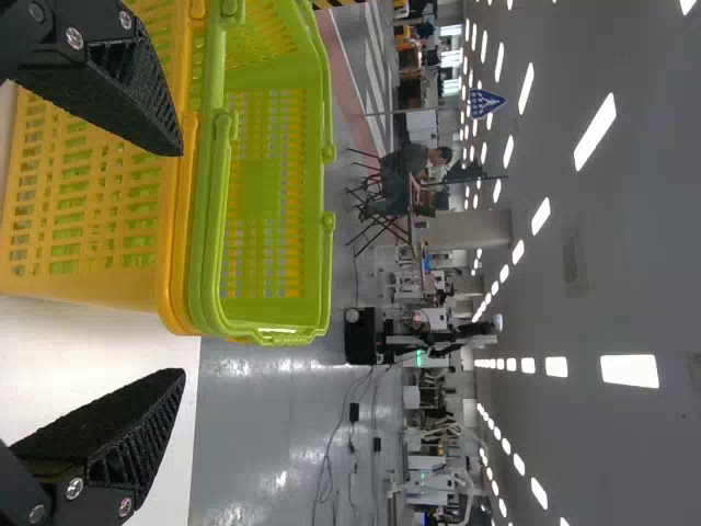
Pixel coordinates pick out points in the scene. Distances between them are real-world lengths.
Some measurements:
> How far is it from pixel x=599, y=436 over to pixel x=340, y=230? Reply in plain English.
Somewhere around 3.63 meters.
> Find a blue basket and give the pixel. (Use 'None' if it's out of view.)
None
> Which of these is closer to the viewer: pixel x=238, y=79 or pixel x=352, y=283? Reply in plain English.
Pixel x=238, y=79, by the look of it.
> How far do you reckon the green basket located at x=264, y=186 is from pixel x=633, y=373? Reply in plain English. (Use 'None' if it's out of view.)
That's roughly 4.36 meters.
